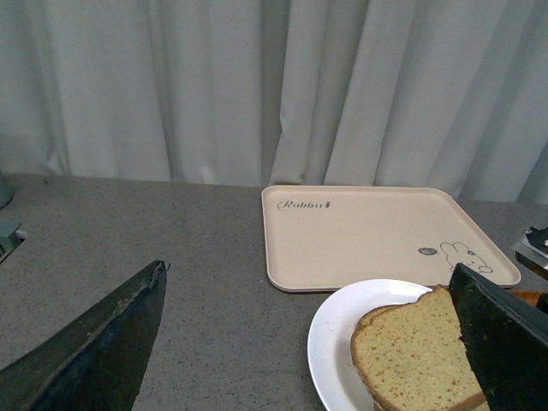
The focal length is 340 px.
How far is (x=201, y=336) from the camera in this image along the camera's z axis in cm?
39.2

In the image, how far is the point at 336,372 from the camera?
350mm

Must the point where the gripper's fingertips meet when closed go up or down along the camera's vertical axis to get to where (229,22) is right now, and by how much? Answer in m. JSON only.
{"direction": "up", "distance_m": 0.307}

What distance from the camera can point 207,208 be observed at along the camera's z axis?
619mm

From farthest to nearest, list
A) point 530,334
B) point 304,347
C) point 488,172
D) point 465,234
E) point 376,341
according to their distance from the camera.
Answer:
point 488,172, point 465,234, point 304,347, point 376,341, point 530,334

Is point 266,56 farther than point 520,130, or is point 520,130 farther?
point 520,130

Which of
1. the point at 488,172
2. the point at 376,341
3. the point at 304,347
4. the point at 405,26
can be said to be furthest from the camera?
the point at 488,172

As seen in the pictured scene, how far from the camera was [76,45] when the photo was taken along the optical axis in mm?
544

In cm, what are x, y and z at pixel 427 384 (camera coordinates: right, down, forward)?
(13.6, 15.3, 30.0)

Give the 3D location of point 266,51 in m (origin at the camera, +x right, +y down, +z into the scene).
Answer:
(-0.012, -0.260, 0.558)

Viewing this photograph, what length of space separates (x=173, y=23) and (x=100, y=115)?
0.212m

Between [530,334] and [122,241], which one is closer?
[530,334]

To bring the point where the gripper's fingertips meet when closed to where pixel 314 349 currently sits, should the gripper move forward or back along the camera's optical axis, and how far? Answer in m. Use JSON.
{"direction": "forward", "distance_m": 0.254}

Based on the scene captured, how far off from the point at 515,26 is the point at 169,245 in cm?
64.4

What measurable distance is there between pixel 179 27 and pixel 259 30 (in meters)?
0.127

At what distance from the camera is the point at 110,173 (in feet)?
2.239

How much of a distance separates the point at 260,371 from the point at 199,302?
12.1cm

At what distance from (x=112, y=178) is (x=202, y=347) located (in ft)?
1.474

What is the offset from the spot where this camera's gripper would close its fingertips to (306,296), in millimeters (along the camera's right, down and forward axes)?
(34, 96, 354)

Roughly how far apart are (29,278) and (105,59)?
359 millimetres

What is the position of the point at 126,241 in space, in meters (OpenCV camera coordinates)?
(-0.228, 0.048, 0.527)

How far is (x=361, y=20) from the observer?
53.1cm

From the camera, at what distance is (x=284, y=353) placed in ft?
1.258

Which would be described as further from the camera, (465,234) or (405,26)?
(465,234)

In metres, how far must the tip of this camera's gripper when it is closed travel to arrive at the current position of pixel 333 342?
0.308

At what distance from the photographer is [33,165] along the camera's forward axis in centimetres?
67.8

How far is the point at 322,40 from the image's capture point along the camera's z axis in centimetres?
53.1
